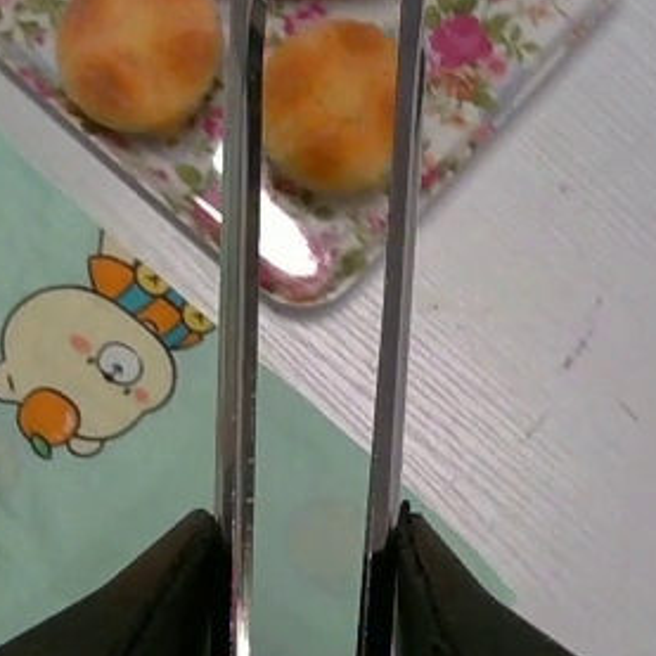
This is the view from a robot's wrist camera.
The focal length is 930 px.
In this picture, how far from the camera is the bun?
Answer:
About 13.7 in.
How wide is the bun where the fingers would close on it?
Answer:
About 2.0 in.
